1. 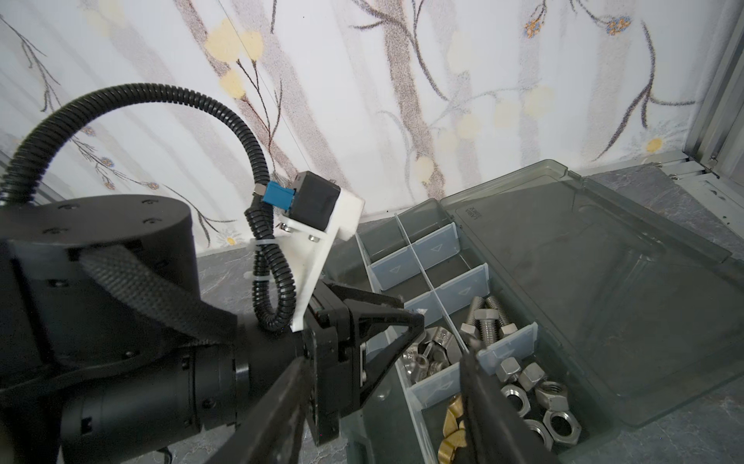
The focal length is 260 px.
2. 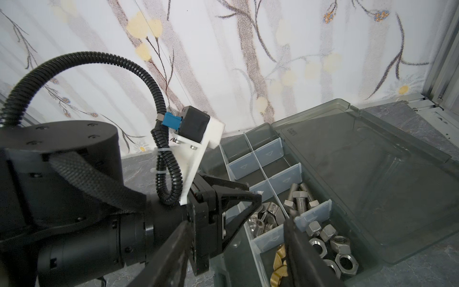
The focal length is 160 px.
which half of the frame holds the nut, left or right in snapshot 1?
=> right
